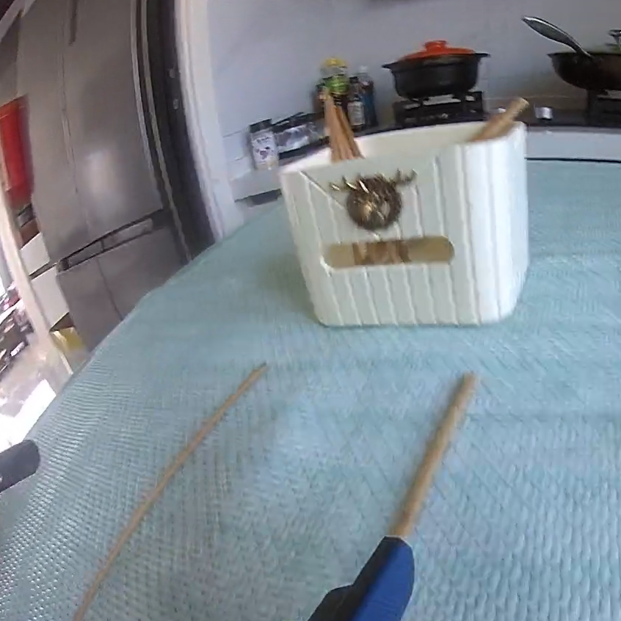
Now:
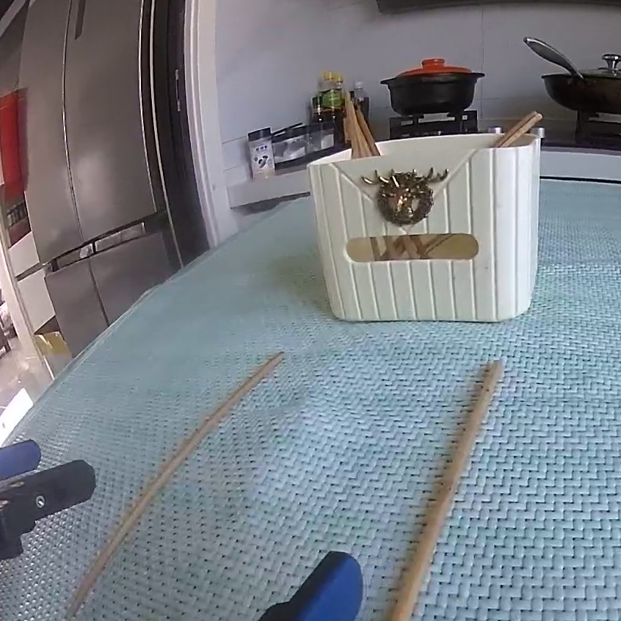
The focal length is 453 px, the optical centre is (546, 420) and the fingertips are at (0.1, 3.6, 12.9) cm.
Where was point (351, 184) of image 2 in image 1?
[320, 191]
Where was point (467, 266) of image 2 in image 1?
[444, 269]
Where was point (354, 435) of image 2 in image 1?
[325, 456]
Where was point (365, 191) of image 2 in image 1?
[334, 198]
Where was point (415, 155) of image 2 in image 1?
[396, 152]
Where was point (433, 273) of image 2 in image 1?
[410, 278]
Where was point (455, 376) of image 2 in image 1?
[429, 390]
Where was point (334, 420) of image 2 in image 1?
[307, 440]
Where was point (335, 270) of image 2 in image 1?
[314, 277]
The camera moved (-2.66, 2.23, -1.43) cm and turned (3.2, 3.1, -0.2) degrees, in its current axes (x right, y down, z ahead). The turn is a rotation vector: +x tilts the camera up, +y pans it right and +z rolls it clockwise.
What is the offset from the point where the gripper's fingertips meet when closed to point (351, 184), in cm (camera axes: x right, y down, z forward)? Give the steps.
Match in image 1: (320, 191)
Lens distortion: too large to triangulate
Depth by eye ≈ 24.6 cm
Right of the camera ≈ -12.7 cm
Down from the camera ≈ -15.4 cm
Offset = (right, down, depth) − fingertips = (-12.7, -15.4, 24.6) − (0.1, 3.6, 12.9) = (-12.8, -19.0, 11.7) cm
If I closed now, would that point be between the fingertips? no
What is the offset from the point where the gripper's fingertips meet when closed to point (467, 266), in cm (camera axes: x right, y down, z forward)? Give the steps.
Match in image 1: (444, 269)
Lens distortion: small
With the camera's turn undone = (444, 269) rotated by (-3.2, -3.1, 0.2) degrees = (420, 294)
Disparity in x = 420 − 467 = -47 px
Pixels from centre = 420 − 546 = -126 px
Depth = (focal length × move right − pixels from centre × move ahead) ÷ disparity = (453 × (-2.66) − (-126) × (-1.43)) ÷ (-47) = (-1204.98 − 180.18) ÷ (-47) = -1385.16 ÷ (-47) = 29.5 cm
Right of the camera ≈ -5.4 cm
Down from the camera ≈ -10.6 cm
Offset = (right, down, depth) − fingertips = (-5.4, -10.6, 29.5) − (0.1, 3.6, 12.9) = (-5.5, -14.2, 16.6) cm
If I closed now, would that point be between the fingertips? no
